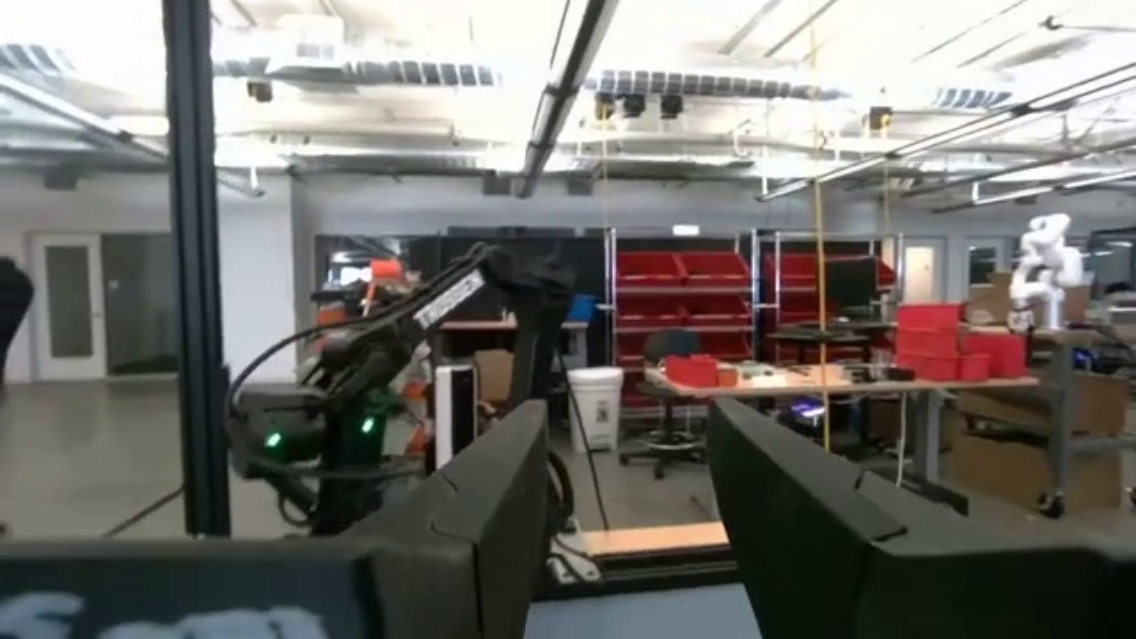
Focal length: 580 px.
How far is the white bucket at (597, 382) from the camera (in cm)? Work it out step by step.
Actual span ≈ 57.6 cm
Edges: (595, 368), (595, 448)
Span in pixels = 448 - 368 = 80 px
Depth = focal length * actual span / span in pixels = 580 * 57.6 / 80 = 417.6 cm
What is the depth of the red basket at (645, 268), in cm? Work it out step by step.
Actual span ≈ 51.4 cm
Edges: (616, 269), (680, 269)
Span in pixels = 680 - 616 = 64 px
Depth = focal length * actual span / span in pixels = 580 * 51.4 / 64 = 465.8 cm
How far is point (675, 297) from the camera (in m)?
4.576
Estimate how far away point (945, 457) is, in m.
3.529
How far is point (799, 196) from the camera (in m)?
5.016
